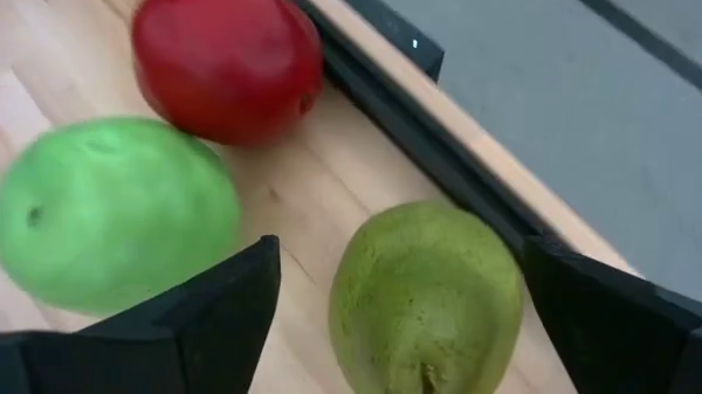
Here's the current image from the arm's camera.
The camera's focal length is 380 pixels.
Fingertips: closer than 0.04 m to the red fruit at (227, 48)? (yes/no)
no
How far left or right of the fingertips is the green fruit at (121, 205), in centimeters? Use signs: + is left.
9
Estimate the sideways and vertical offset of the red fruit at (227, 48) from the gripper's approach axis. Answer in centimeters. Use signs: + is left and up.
[6, 5]
